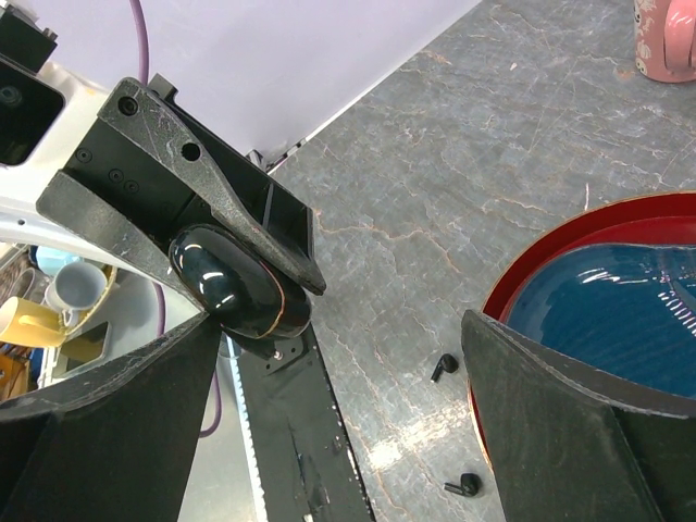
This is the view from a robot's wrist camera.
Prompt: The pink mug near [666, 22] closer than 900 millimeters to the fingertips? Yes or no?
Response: Yes.

